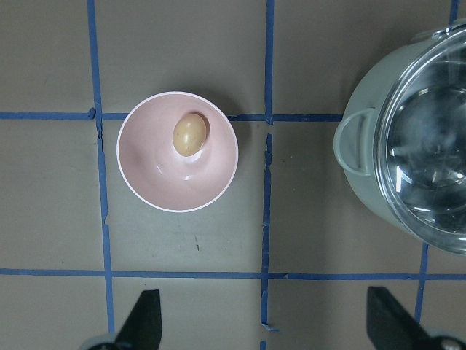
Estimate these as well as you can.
Would the part of the pot seen at column 360, row 145 be in the half of this photo touching the neighbouring image if the neighbour went on the left?
Options: no | yes
-> no
If this photo were flipped horizontally, would the egg seen at column 188, row 133 appear on the left or right side of the gripper?
Options: right | left
-> right
Would shifting the gripper to the right, as the camera sees it, shrink its sideways misalignment with the egg seen at column 188, row 133?
Options: no | yes
-> no
